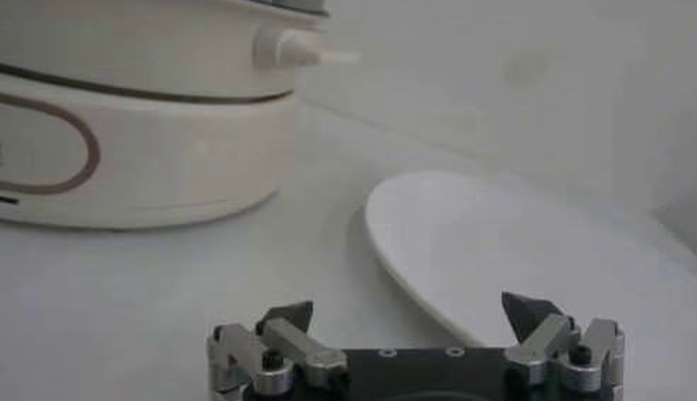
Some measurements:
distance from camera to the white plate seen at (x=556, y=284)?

0.371 metres.

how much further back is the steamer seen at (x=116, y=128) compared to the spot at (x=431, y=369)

0.106 metres.

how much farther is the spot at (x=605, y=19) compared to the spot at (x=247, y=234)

0.259 metres.

